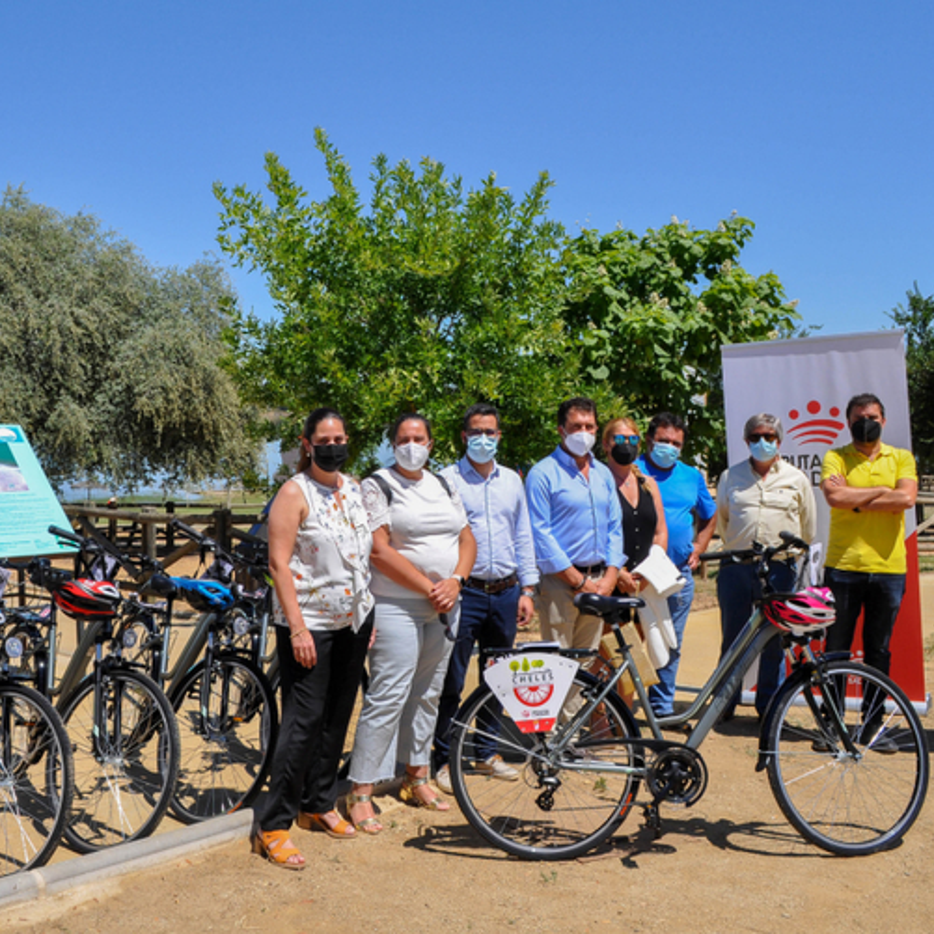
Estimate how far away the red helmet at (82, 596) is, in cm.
449.2
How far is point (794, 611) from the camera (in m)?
4.695
